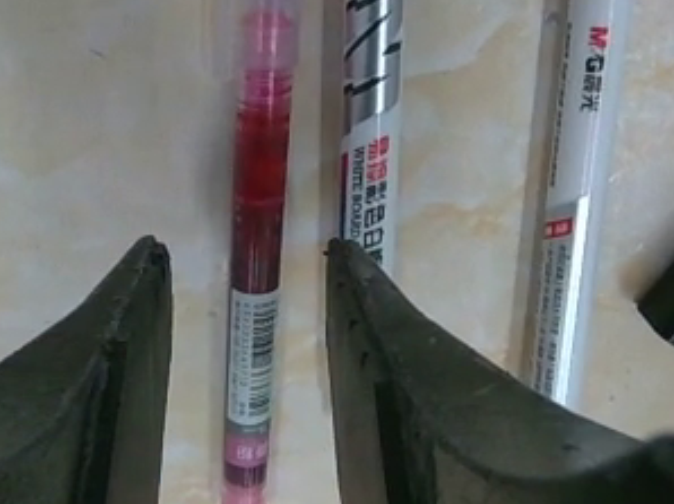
Find out if the point at [349, 186] is farther than 9 in from the camera
Yes or no?
no
For this image, determine the depth of the point at [577, 19]. Answer in inches. Reply in plain English.
About 5.9 in from the camera.
Depth reading at the point at [363, 186] in inches? Reply in plain English.
The depth is 6.2 in.
